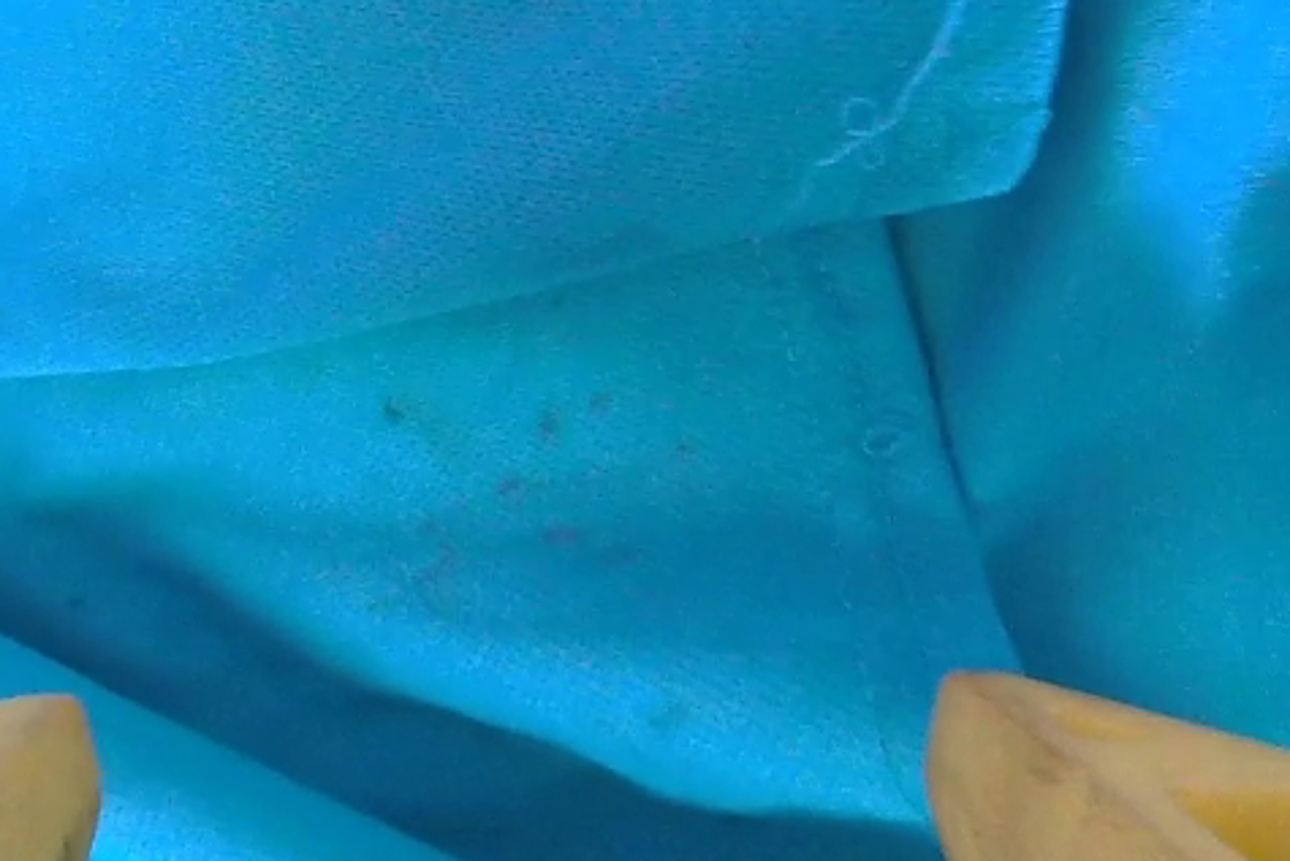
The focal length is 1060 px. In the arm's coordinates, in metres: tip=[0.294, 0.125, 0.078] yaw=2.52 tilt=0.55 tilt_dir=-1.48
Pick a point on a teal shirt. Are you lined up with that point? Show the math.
Teal shirt: at (468, 245)
Going straight down, the gripper lands at: (667, 565)
Error right in the picture ~ -0.027 m
Error up in the picture ~ 0.046 m
Picture right, in the arm's axes = (cos(yaw), sin(yaw)) = (cos(2.52), sin(2.52)) = (-0.813, 0.582)
Picture up, in the arm's axes = (-sin(yaw), cos(yaw)) = (-0.582, -0.813)
Move = error right * picture right + error up * picture up = -0.027 * (-0.813, 0.582) + 0.046 * (-0.582, -0.813) = (-0.005, -0.053) m
Goal = tip + move = (0.294, 0.125) + (-0.005, -0.053) = (0.289, 0.072) m
Length of the move = sqrt((-0.005)**2 + (-0.053)**2) = 0.053 m
Lined up (within 0.02 m)? 0.053 >= 0.02, so no
